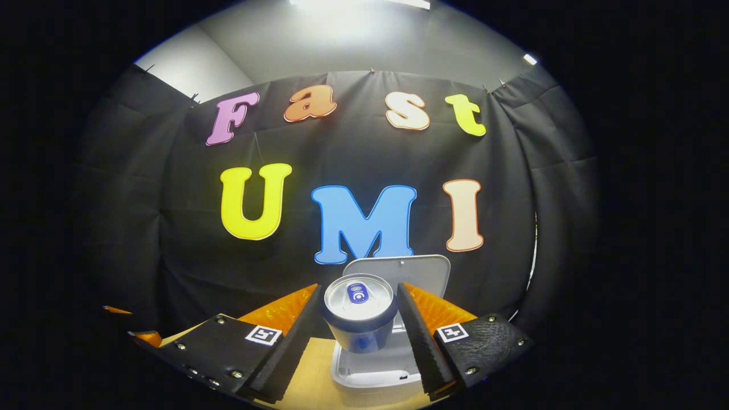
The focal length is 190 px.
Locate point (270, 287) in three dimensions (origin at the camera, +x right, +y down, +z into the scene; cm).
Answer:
(-33.9, 32.4, 55.0)

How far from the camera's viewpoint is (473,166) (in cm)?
61.8

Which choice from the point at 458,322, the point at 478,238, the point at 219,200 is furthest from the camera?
the point at 478,238

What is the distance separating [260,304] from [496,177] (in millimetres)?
1143

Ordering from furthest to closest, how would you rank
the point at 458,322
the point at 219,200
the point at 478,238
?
the point at 478,238 > the point at 219,200 > the point at 458,322

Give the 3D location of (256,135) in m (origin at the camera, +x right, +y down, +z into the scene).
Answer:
(-0.407, -0.321, 0.555)

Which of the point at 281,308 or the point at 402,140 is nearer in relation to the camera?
the point at 281,308

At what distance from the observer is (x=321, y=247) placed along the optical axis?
0.58 m

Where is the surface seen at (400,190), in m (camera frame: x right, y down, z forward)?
(0.130, -0.074, 0.603)

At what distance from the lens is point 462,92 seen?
25.02 inches

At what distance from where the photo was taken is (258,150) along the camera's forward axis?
1.821 ft

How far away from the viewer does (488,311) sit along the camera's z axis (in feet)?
1.78

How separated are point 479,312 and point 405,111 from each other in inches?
40.60

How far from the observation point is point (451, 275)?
0.58m

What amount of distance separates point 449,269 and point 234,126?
0.91 metres

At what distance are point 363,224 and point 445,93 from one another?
0.80 metres

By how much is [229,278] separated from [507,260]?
1.16 m

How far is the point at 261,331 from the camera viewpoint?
0.182 feet

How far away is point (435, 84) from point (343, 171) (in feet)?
2.31

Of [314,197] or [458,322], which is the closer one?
[458,322]

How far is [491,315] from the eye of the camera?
0.06m

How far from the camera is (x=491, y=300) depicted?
1.817 ft

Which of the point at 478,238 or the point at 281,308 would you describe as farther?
the point at 478,238
